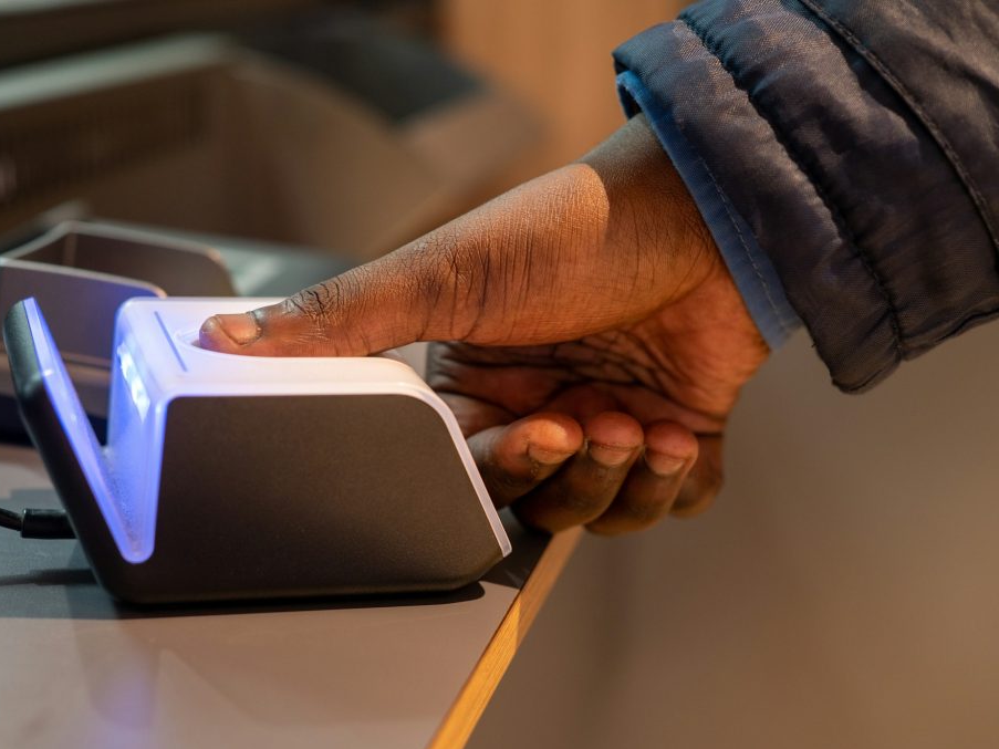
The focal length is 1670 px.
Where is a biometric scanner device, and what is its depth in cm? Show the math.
Position in the image: (252, 468)
Edges: (21, 407), (505, 532)
Span in the image = √((505 - 21)² + (532 - 407)²) = 500 px
Physical span ≈ 14.0 cm
Distance = focal length · physical span / span in the image = 1670 · 14.0 / 500 = 46.8 cm
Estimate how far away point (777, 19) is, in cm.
53.5
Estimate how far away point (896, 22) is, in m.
0.52
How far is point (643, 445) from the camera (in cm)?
52.3
